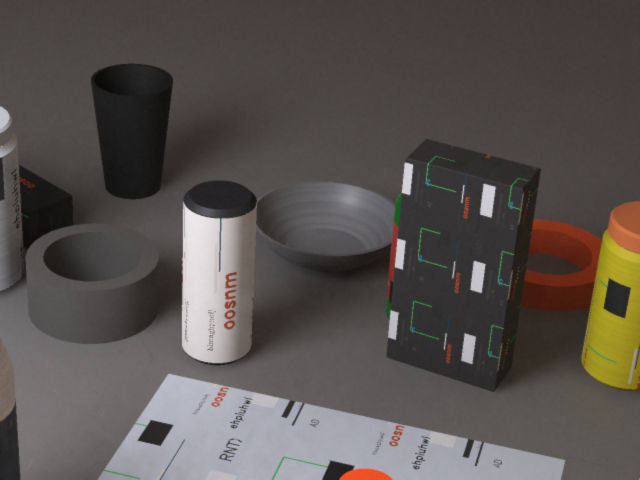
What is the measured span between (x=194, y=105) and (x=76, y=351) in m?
0.458

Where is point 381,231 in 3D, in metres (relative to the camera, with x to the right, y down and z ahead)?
(0.053, -0.007, 1.251)

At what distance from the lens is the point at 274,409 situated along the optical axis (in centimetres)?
104.5

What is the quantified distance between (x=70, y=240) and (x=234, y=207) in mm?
189

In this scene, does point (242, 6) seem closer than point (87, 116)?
No

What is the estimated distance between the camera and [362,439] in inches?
40.18

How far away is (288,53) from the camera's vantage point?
162.6cm

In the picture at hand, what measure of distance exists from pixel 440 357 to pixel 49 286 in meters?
0.299

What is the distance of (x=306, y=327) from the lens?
44.95 inches

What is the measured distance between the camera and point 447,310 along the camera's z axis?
3.497ft

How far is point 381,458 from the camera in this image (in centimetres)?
100.3

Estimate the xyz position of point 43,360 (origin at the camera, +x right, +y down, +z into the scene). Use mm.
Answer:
(-207, 90, 1083)

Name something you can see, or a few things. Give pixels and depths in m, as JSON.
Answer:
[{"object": "can", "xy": [218, 271], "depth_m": 1.044}]

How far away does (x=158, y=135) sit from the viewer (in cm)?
128.4

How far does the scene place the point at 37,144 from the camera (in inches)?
54.87

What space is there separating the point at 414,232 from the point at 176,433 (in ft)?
0.733

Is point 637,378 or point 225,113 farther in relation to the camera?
point 225,113

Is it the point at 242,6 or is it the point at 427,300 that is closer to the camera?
the point at 427,300
